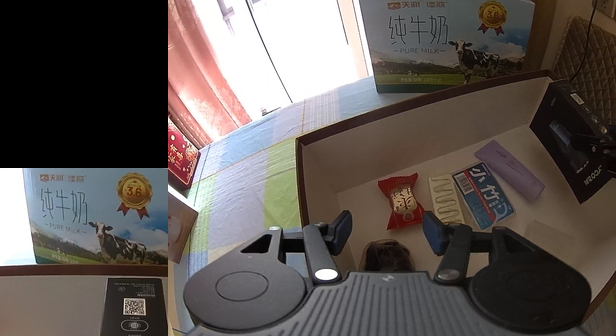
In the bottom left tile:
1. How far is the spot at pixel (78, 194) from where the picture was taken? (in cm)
That's 34cm.
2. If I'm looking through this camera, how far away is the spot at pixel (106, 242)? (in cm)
35cm or so.
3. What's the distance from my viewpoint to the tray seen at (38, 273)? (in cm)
The camera is 25cm from the tray seen at (38, 273).
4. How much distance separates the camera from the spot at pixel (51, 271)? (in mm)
It's 247mm away.
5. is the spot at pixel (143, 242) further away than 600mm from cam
no
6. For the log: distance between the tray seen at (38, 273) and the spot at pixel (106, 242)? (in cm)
My estimate is 13cm.
